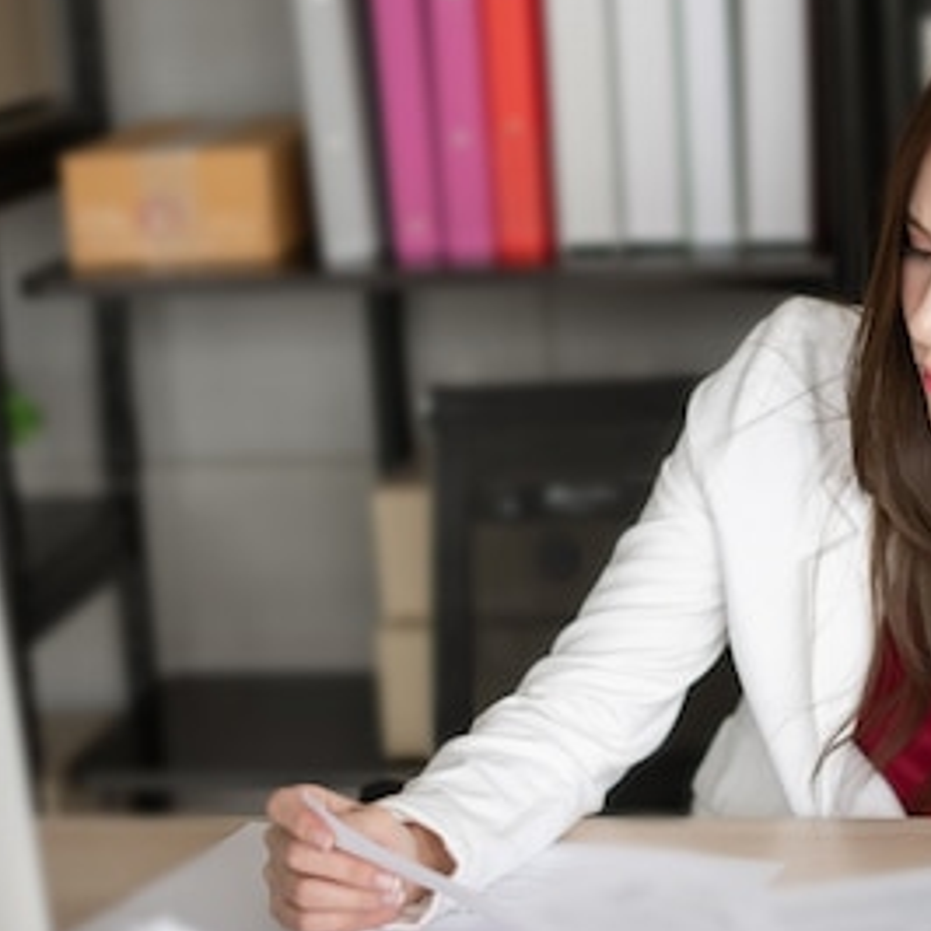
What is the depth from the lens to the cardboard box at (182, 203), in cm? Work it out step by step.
Edges: (62, 201), (305, 191)
True size parallel to the image plane ≈ 24.3 cm
Size in pixels = √((305 - 62)² + (201 - 191)²) = 243 px
Focal length ≈ 2850 px
Depth = focal length · true size / size in pixels = 2850 · 24.3 / 243 = 285.0 cm
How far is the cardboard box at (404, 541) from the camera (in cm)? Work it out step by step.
Edges: (401, 479), (400, 623)
True size parallel to the image plane ≈ 14.9 cm
Size in pixels = √((401 - 400)² + (623 - 479)²) = 144 px
Depth = focal length · true size / size in pixels = 2850 · 14.9 / 144 = 294.9 cm
